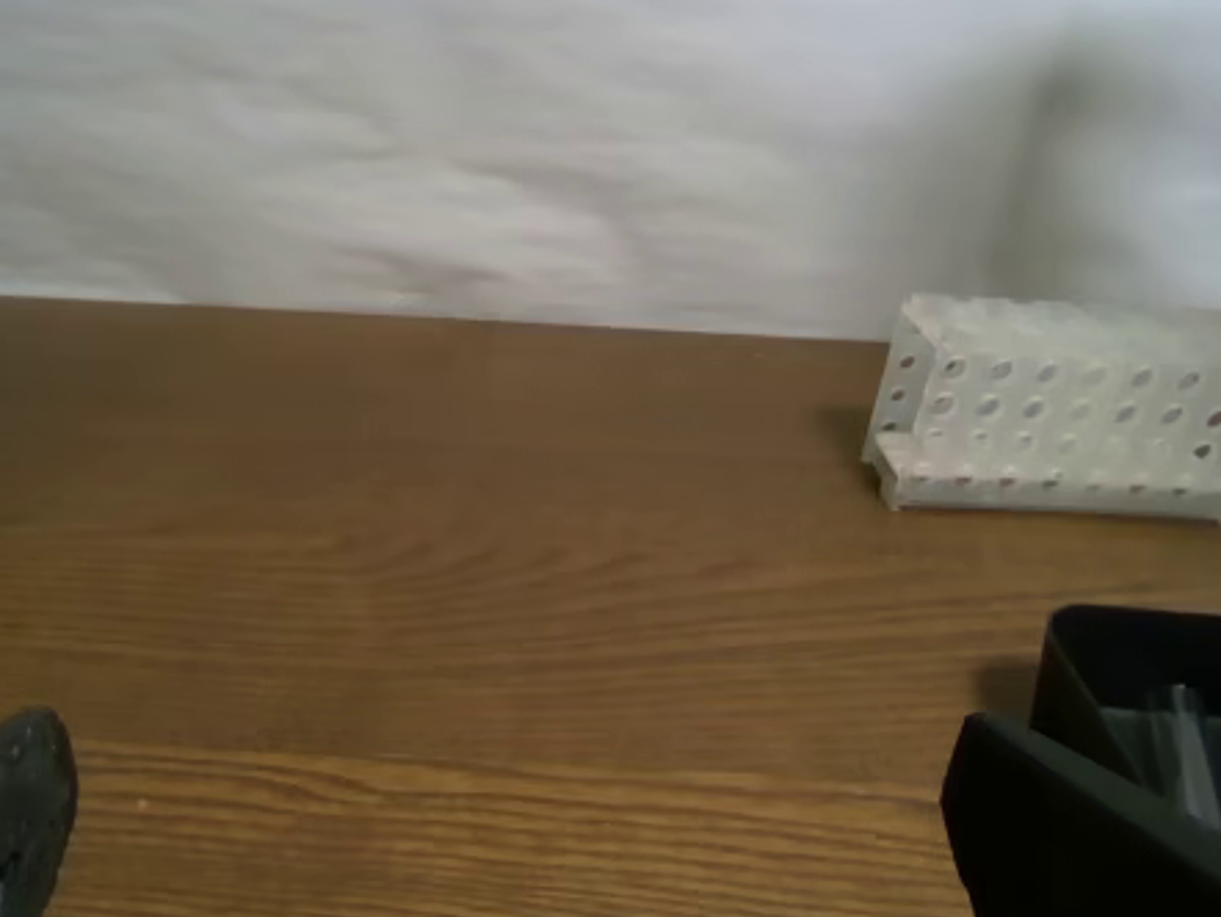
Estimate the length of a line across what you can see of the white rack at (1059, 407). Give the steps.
Physical size ≈ 10.2 cm
Edge pixels: (1088, 508), (1099, 307)
Size in the image = sqrt((1099 - 1088)^2 + (508 - 307)^2) = 201 px
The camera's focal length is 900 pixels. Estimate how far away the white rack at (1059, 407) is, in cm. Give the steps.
Depth = focal length * physical size / size in the image = 900 * 10.2 / 201 = 45.7 cm
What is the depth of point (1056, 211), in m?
0.584
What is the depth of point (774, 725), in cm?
32.9
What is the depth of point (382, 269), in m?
0.633
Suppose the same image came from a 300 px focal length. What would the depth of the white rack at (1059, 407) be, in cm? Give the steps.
Depth = focal length * physical size / size in the image = 300 * 10.2 / 201 = 15.2 cm
